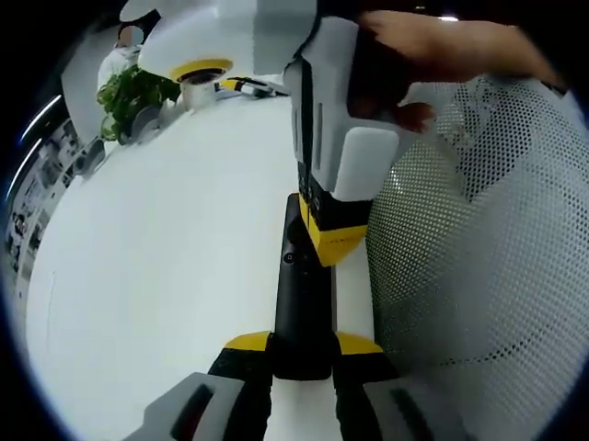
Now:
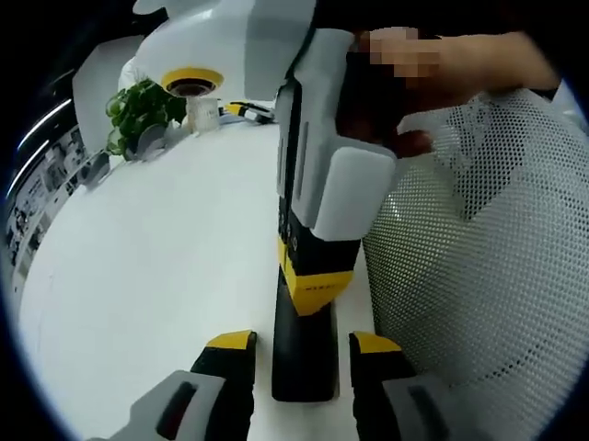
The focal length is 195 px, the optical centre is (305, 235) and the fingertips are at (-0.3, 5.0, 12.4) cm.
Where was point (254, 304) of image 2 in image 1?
[255, 296]
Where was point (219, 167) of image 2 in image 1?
[217, 145]
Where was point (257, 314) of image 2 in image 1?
[258, 305]
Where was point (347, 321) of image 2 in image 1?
[348, 295]
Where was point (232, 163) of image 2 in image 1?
[230, 140]
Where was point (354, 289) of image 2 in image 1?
[358, 257]
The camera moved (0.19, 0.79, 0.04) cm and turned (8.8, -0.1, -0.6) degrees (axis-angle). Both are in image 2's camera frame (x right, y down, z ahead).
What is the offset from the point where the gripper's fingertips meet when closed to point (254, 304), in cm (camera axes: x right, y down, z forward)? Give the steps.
Same point in image 1: (255, 296)
Lens distortion: too large to triangulate
Depth by eye ≈ 13.9 cm
Right of the camera ≈ -3.9 cm
Down from the camera ≈ 5.3 cm
From the fingertips = (right, down, depth) - fingertips = (-3.9, 5.3, 13.9) - (-0.3, 5.0, 12.4) = (-3.6, 0.3, 1.5) cm
Between the fingers? maybe
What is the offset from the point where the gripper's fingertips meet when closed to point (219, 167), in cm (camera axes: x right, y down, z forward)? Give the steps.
Same point in image 1: (217, 145)
Lens distortion: too large to triangulate
Depth by eye ≈ 28.4 cm
Right of the camera ≈ -14.1 cm
Down from the camera ≈ -11.1 cm
From the fingertips = (right, down, depth) - fingertips = (-14.1, -11.1, 28.4) - (-0.3, 5.0, 12.4) = (-13.8, -16.1, 16.0) cm
Between the fingers? no
